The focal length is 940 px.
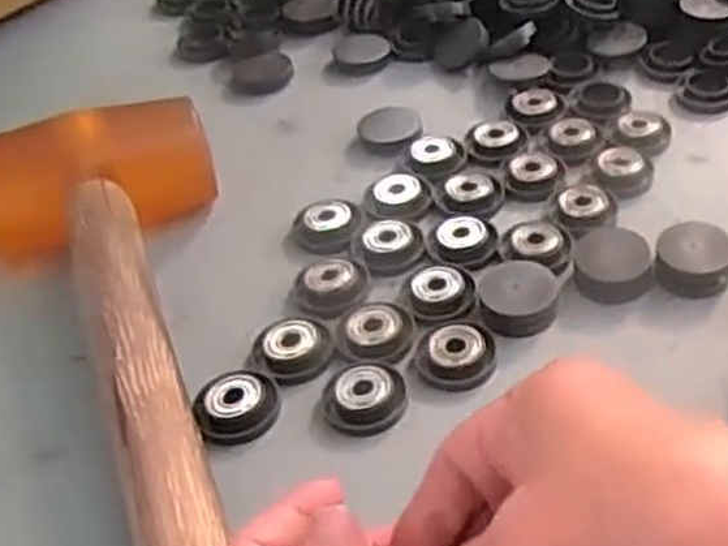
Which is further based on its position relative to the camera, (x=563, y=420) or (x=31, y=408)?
(x=31, y=408)

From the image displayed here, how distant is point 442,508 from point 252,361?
0.504 ft

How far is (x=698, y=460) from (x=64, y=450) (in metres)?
0.257

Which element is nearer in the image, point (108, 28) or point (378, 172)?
point (378, 172)

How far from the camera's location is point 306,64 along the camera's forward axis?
563 millimetres

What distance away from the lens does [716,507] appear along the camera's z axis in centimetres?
18.4

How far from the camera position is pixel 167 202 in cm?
46.4

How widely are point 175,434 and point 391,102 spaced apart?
0.255 meters

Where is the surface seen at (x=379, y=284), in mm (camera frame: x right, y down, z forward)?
(7, 5, 417)

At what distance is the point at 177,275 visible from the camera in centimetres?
44.7

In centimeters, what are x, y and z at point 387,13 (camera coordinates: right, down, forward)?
(1.5, -15.6, 58.1)

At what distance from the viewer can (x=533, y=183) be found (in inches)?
17.74

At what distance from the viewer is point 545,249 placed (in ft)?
1.351

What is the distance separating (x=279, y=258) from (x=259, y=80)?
0.150 m

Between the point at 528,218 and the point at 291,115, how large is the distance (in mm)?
161

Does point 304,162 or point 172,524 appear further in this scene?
point 304,162

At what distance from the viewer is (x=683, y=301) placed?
0.387 meters

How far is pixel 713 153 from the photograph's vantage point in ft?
1.487

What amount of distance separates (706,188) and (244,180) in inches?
8.89

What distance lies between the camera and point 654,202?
436mm

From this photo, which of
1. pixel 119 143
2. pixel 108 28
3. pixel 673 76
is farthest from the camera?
pixel 108 28

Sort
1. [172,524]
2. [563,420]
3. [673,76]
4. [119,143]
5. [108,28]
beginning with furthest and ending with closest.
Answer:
[108,28] > [673,76] > [119,143] > [172,524] > [563,420]

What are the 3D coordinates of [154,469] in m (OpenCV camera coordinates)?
(-0.069, 0.066, 0.326)
